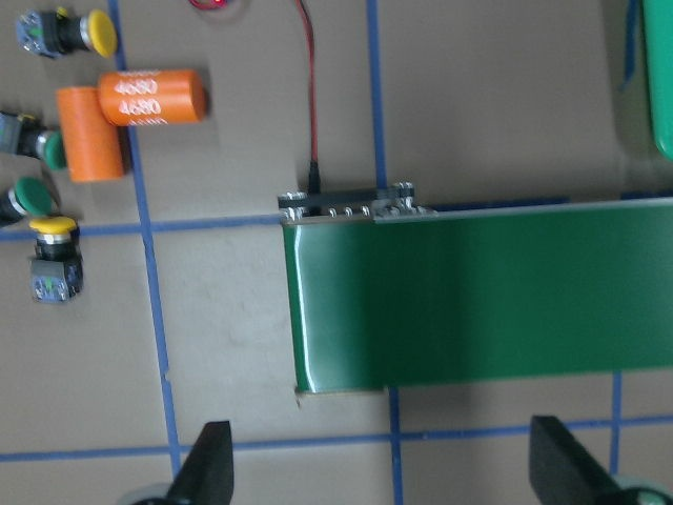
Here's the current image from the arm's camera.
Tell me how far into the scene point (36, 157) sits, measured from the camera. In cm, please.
It's roughly 43.3 cm from the lens.
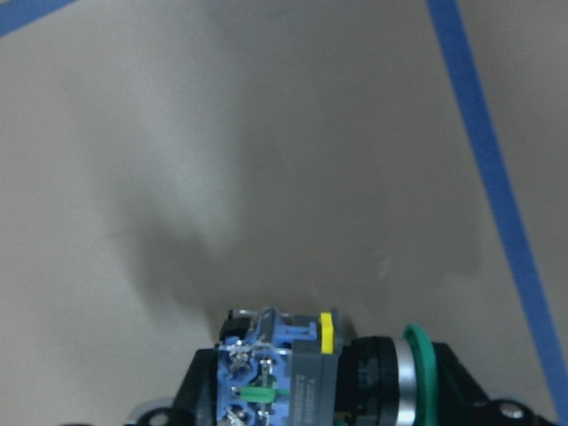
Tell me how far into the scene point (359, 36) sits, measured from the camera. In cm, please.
It's roughly 15.6 cm from the lens.
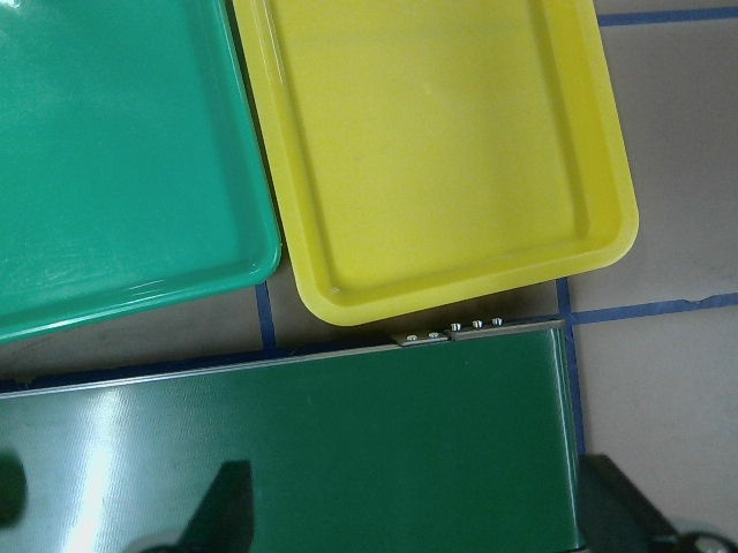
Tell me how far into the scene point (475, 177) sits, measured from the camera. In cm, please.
It's roughly 42.4 cm from the lens.
